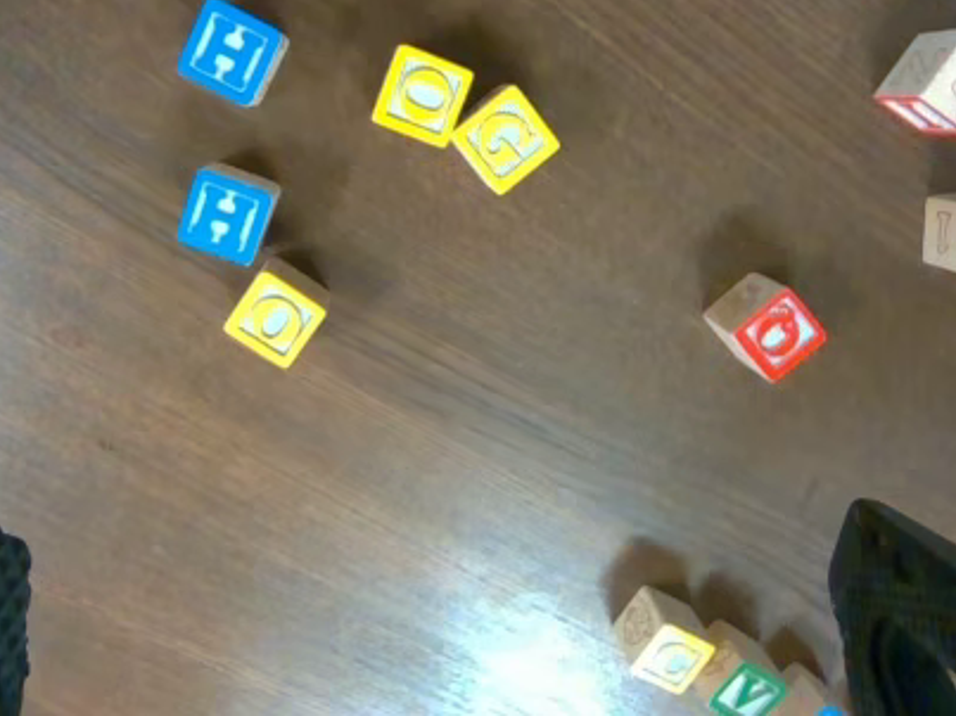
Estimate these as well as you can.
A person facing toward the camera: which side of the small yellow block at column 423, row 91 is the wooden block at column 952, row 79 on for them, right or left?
left
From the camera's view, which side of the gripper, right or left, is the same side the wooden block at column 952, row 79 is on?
right
